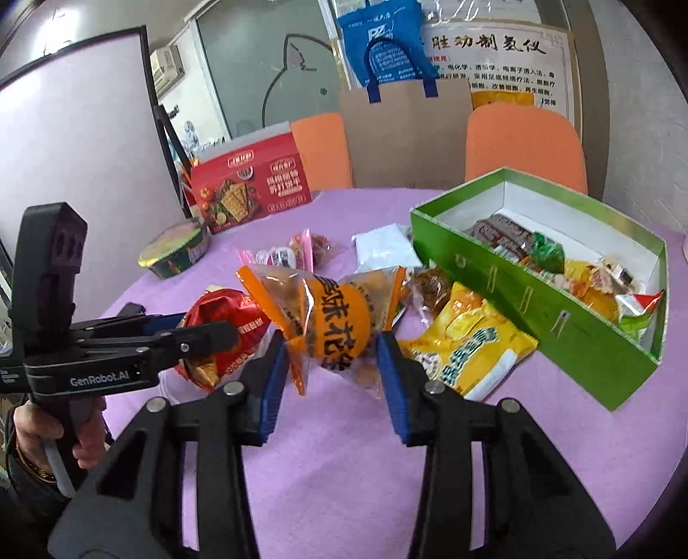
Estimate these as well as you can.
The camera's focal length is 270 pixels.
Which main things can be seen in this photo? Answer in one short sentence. There are snack bags, a green box, a red carton, a round green tub, a paper bag, orange chairs and black grippers around a purple table.
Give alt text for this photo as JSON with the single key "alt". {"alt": "A black gripper holds a clear and orange snack bag above a purple table with other snacks and a green box."}
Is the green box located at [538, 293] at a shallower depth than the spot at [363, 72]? Yes.
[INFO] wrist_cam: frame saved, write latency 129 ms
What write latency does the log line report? 129 ms
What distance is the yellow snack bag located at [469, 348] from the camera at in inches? 6.1 in.
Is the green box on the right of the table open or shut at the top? Open at the top
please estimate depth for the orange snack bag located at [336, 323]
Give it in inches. 3.9 in.
